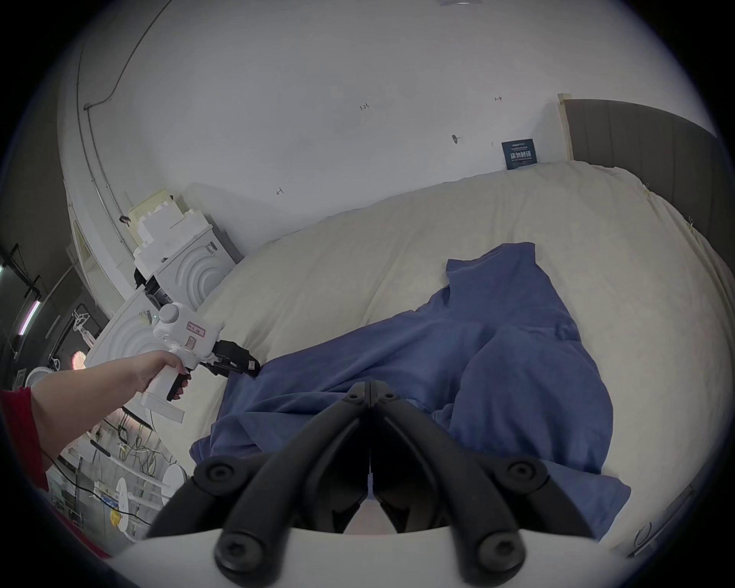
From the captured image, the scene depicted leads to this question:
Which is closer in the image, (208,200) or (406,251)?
(406,251)

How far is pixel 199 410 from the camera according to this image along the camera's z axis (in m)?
0.369

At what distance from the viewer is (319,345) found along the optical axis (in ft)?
1.230

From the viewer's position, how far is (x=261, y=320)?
0.536 metres

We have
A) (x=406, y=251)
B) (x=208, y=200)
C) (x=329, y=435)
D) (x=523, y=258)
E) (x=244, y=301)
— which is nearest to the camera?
(x=329, y=435)

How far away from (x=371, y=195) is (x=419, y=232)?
634 millimetres

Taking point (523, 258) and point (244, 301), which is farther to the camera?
point (244, 301)

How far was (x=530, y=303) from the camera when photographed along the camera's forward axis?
25.5cm

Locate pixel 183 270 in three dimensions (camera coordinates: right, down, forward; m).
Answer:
(-1.125, -0.143, 1.015)

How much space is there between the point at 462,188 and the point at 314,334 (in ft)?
2.351

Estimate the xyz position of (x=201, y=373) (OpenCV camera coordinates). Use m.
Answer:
(-0.473, 0.225, 0.477)

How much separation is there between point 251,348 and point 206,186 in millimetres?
1438

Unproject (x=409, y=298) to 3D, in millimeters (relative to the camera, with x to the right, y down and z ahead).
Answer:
(73, 7, 374)

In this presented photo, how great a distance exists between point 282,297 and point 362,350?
0.354 metres

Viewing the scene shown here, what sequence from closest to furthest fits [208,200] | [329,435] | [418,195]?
[329,435], [418,195], [208,200]

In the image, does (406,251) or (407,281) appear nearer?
(407,281)

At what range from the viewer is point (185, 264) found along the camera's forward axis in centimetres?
103.2

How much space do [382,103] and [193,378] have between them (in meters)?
1.282

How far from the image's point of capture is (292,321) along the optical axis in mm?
469

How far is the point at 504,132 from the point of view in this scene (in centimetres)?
68.9

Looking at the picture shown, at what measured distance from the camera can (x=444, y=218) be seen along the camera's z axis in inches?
21.75

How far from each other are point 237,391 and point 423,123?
117.2cm

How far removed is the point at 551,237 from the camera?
319mm
